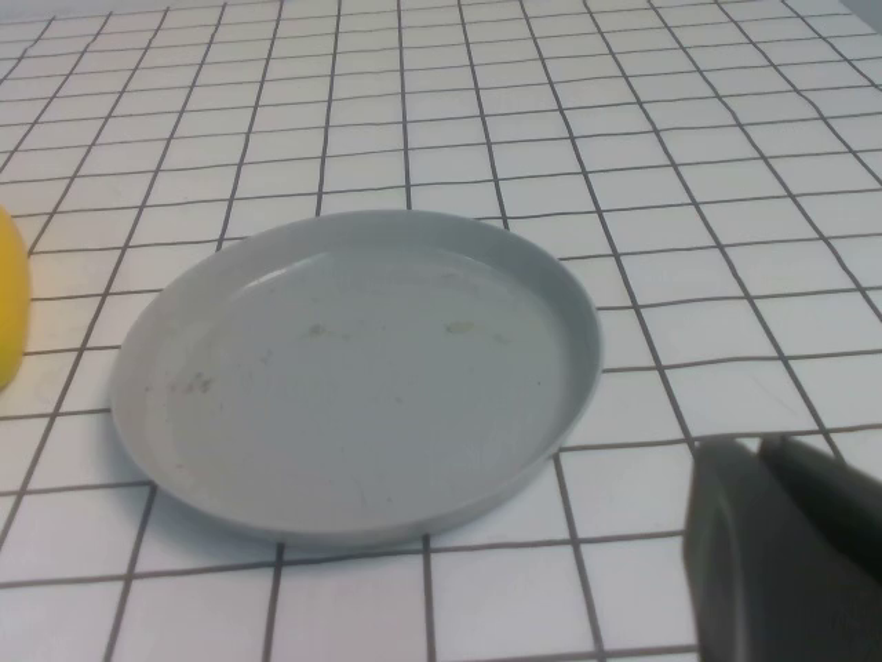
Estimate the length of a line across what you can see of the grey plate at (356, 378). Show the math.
Actual span ~ 18.4 cm
Edge pixels: (113, 378), (597, 378)
Span in the image = 597 - 113 = 484 px
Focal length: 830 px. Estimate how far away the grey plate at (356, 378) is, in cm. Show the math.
Distance from the camera = focal length * actual span / span in the image = 830 * 18.4 / 484 = 31.6 cm
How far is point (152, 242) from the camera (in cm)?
42.4
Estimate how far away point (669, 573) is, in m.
0.258
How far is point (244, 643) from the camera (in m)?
0.248
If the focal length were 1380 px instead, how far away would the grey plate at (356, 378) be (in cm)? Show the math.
Distance from the camera = focal length * actual span / span in the image = 1380 * 18.4 / 484 = 52.5 cm
